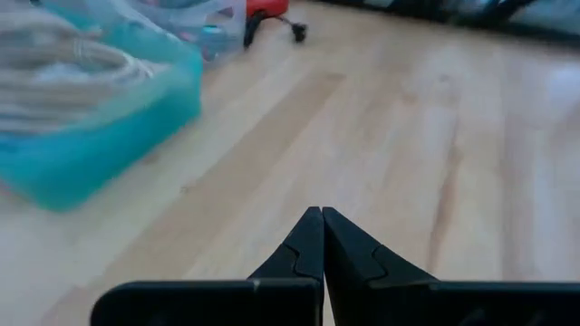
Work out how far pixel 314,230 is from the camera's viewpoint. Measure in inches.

~3.3in.

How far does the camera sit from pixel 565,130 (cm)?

~32.7cm.

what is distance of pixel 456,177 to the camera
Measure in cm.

~27.1cm.

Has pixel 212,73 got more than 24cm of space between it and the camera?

Yep.

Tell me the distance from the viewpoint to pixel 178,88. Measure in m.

~0.280m.

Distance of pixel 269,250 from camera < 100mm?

Nope.

